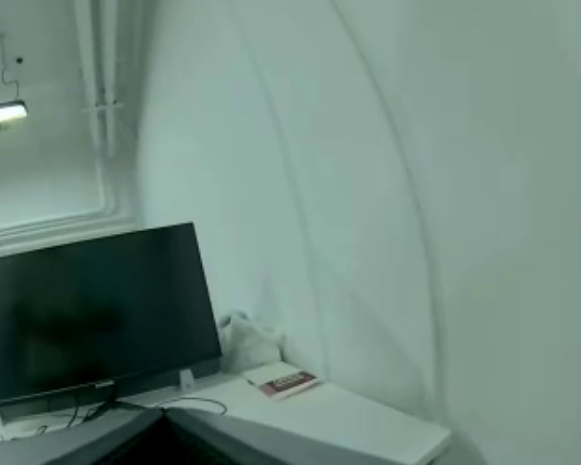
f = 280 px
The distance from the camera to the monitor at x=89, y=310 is 0.50 m.
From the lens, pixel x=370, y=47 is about 0.50 m away.
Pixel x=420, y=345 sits 0.50 m from the camera.
